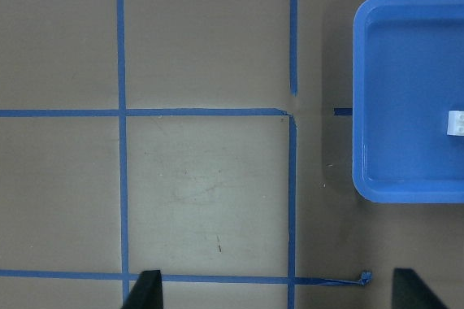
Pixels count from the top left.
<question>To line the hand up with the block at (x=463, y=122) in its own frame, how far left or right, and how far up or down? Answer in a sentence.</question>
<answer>It's 10.4 in right and 1.6 in up in the gripper's frame.</answer>
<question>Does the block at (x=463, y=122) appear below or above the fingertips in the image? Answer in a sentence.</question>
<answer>In the image, the block at (x=463, y=122) is above the fingertips.</answer>
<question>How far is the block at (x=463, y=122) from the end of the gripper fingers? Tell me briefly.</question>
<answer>Around 17.0 in, I'd say.</answer>
